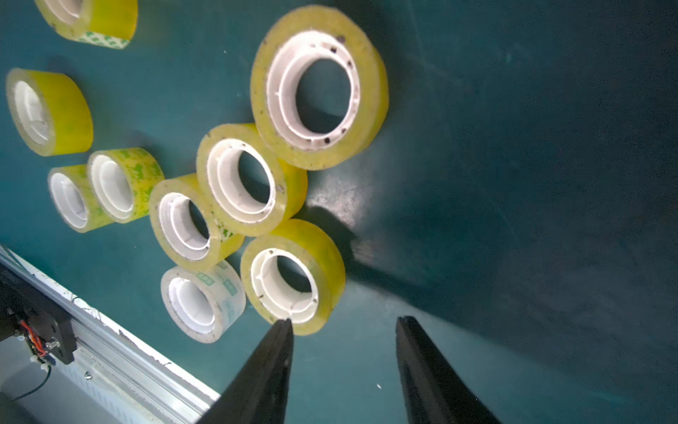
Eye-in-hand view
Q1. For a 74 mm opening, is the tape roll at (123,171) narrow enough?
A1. yep

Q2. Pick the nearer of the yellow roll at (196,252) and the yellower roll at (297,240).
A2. the yellower roll

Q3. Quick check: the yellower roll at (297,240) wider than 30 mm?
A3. yep

